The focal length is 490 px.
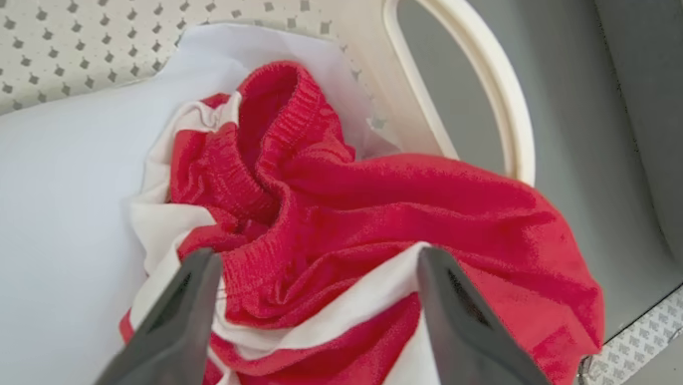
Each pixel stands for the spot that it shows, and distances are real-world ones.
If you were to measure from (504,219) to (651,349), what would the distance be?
1.226ft

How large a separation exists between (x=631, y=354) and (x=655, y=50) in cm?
25.2

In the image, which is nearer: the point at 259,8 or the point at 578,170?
the point at 259,8

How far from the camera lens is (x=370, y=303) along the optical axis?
0.137 metres

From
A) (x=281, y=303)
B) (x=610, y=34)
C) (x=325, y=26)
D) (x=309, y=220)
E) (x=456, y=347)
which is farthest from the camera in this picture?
(x=610, y=34)

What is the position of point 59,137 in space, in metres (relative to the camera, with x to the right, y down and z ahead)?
(-0.133, -0.026, 0.220)

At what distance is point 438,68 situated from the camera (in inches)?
15.75

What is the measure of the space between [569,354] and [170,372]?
13.3cm

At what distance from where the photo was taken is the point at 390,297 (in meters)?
0.137

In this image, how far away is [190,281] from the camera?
0.091 m

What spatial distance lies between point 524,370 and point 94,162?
0.216m

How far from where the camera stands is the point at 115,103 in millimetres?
234

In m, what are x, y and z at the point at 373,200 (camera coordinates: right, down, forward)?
(0.012, 0.004, 0.188)

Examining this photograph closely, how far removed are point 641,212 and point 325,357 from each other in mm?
414

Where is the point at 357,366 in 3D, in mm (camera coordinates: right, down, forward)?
(5, 50, 136)

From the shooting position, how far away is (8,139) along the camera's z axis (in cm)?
21.0

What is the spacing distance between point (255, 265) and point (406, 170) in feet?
0.215

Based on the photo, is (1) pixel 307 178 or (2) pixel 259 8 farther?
(2) pixel 259 8

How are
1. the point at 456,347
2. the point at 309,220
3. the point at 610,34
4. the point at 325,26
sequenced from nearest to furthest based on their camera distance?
the point at 456,347
the point at 309,220
the point at 325,26
the point at 610,34

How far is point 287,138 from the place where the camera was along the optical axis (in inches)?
8.00

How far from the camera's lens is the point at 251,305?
161 mm

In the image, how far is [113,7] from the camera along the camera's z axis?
0.211 metres

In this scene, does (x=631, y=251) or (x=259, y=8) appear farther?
(x=631, y=251)
